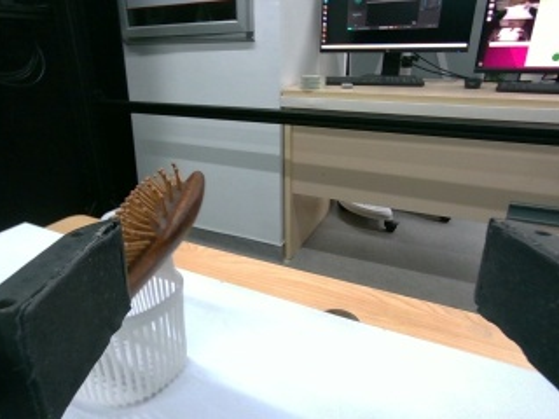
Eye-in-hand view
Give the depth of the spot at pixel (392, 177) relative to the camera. 1.39 metres
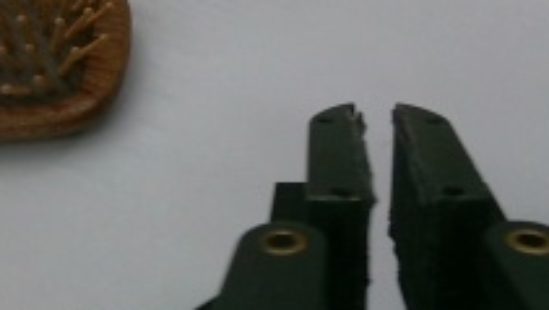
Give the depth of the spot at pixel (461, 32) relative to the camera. 0.24 metres
